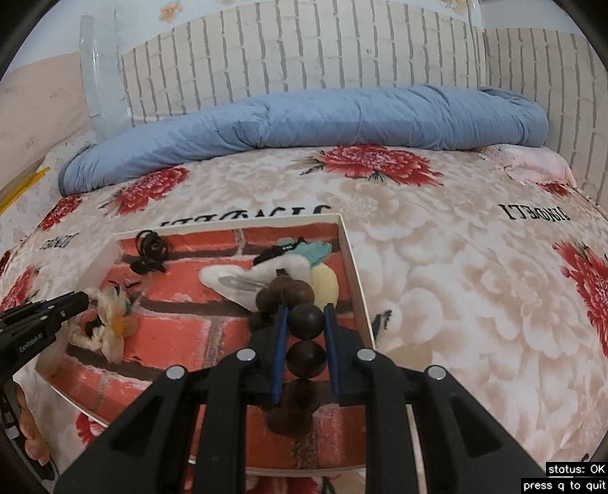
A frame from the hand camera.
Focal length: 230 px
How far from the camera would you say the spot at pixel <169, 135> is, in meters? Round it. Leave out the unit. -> 0.57
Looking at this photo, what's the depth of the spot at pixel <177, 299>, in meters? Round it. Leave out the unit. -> 0.21
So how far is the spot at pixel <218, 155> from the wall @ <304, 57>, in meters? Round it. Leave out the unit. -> 0.61
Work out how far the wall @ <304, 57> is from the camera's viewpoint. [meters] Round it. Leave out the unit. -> 0.74
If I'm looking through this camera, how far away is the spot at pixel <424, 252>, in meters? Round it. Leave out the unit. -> 0.24
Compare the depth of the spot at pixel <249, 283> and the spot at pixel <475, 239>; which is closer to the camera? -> spot at pixel <249, 283>
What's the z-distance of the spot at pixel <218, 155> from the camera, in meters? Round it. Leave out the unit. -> 0.60
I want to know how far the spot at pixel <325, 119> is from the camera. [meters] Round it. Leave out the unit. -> 0.54
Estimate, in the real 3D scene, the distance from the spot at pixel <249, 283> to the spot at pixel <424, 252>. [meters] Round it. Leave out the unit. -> 0.19
